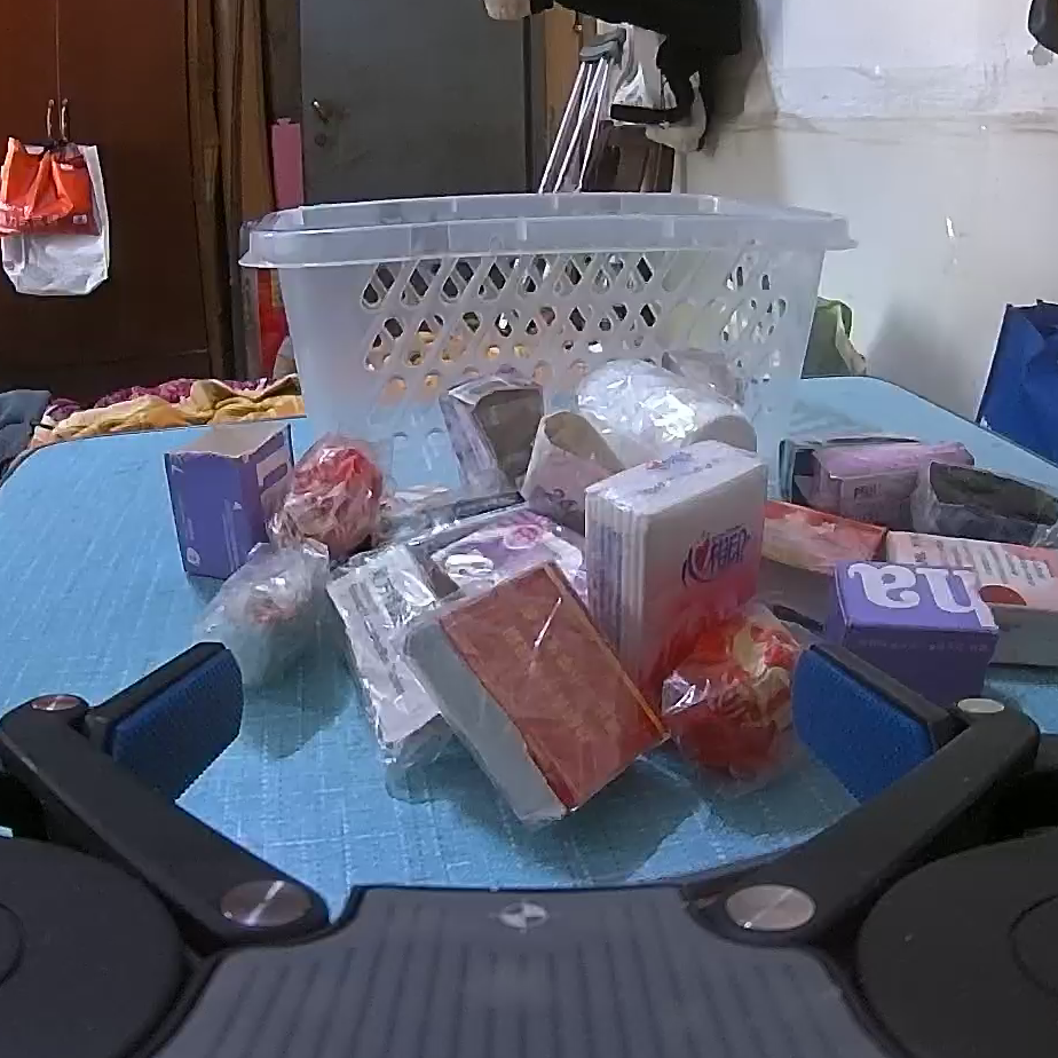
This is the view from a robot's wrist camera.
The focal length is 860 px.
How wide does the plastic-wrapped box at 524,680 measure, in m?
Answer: 0.045 m.
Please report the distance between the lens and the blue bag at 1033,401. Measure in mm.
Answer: 711 mm.
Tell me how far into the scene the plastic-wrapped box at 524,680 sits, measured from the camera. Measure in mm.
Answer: 207 mm.
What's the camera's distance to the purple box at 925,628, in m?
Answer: 0.220 m.
